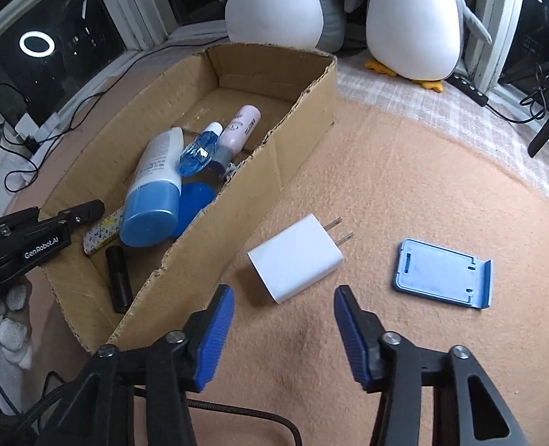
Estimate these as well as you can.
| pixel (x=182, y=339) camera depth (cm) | 7.3 |
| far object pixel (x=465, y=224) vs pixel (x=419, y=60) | pixel (x=419, y=60) |
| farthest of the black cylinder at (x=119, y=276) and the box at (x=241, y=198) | black cylinder |
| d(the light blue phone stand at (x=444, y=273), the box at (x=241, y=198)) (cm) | 13.9 |
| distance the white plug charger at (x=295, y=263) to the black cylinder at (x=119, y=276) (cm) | 13.1 |
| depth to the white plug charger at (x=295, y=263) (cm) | 13.6 |
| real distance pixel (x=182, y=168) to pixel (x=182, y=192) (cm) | 1.7 |
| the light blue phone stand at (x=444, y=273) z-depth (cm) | 13.2 |
